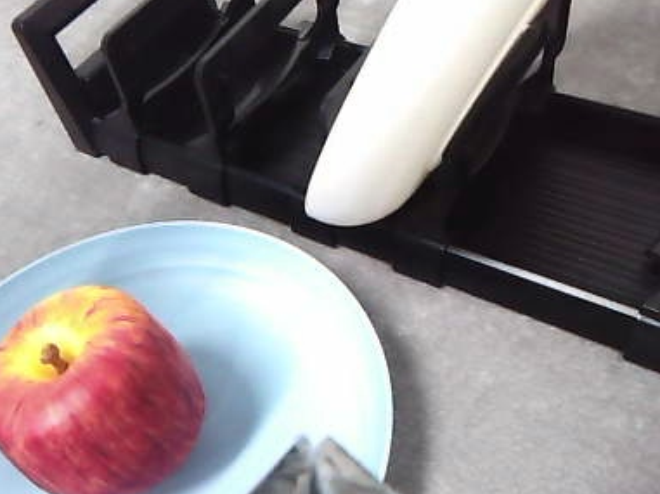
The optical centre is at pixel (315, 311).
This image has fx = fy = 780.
Along the camera axes (x right, y down, z forward), how far is the apple from the camera in each direction? Give signed values in mm. (-71, 25, 243)
